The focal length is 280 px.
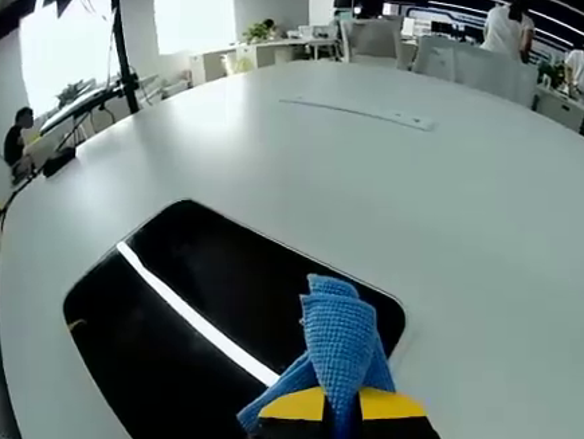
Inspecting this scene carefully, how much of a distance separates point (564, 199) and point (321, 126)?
0.35 meters

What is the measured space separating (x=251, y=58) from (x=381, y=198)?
153.01 inches

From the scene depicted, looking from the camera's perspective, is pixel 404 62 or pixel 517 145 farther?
pixel 404 62

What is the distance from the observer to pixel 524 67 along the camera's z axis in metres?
0.61

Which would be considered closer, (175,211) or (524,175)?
(175,211)

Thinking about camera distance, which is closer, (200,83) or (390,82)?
(390,82)

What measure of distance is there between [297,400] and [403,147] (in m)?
0.32

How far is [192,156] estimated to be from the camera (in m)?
0.35

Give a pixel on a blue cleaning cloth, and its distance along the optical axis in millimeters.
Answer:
(340,332), 98 millimeters

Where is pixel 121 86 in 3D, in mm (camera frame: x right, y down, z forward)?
(-599, -481, 776)

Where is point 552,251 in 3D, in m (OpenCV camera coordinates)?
(0.228, 0.018, 0.170)

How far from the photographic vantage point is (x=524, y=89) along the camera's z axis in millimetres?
638

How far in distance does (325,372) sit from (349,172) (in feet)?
0.72

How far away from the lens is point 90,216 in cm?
27.9

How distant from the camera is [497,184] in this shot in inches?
10.05

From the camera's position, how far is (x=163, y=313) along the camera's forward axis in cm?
16.1

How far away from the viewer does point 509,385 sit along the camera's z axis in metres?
0.10

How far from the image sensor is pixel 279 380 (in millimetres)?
112

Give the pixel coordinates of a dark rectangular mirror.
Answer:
(183, 326)
